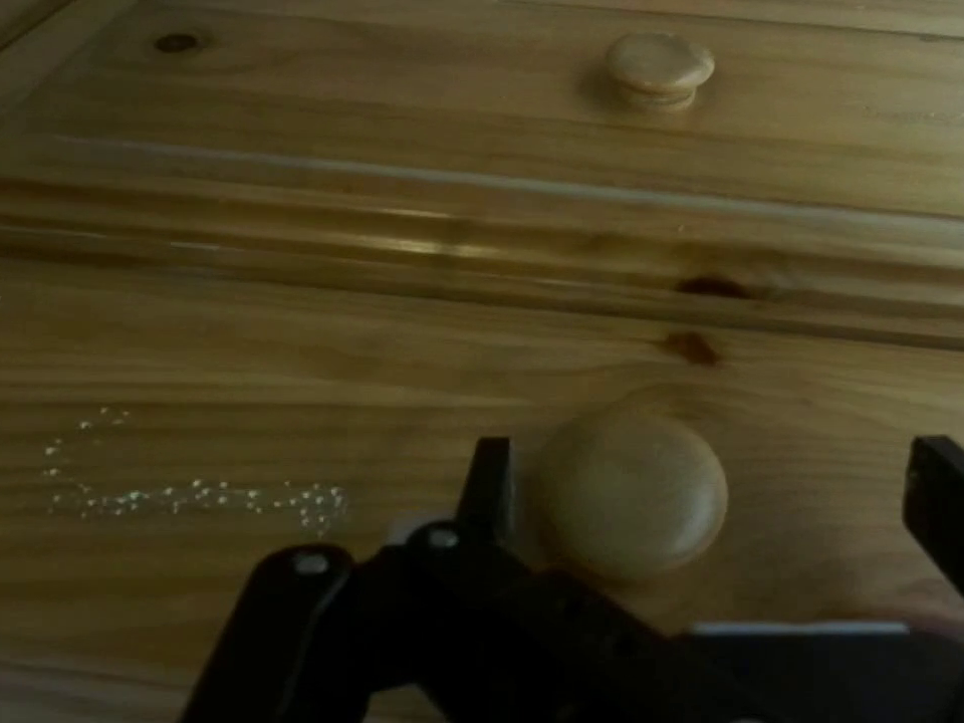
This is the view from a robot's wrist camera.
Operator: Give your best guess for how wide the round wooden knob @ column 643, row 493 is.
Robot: 4.6 cm
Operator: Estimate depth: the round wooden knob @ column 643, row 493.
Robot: 16.8 cm
